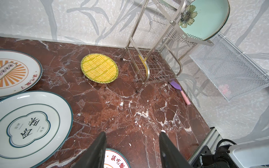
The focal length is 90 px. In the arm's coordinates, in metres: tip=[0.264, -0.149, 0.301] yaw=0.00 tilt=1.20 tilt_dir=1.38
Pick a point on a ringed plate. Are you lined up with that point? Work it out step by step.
Ringed plate: pixel (33, 127)
Spot straight below the gripper: (92, 158)
Gap right in the picture ≈ -0.178 m
Gap up in the picture ≈ 0.062 m
Picture right, in the arm's axes = (cos(yaw), sin(yaw)) = (cos(0.00), sin(0.00)) = (1.000, 0.000)
Picture up, in the arm's axes = (-sin(yaw), cos(yaw)) = (0.000, 1.000)
Move = gap right × picture right + gap up × picture up = -0.178 × (1.000, 0.000) + 0.062 × (0.000, 1.000) = (-0.178, 0.062) m
Goal = tip + move = (0.264, -0.149) + (-0.178, 0.062) = (0.086, -0.087) m
Distance to move = √((-0.178)² + 0.062²) = 0.188 m
Lined up (within 0.02 m)? 0.188 ≥ 0.02, so no
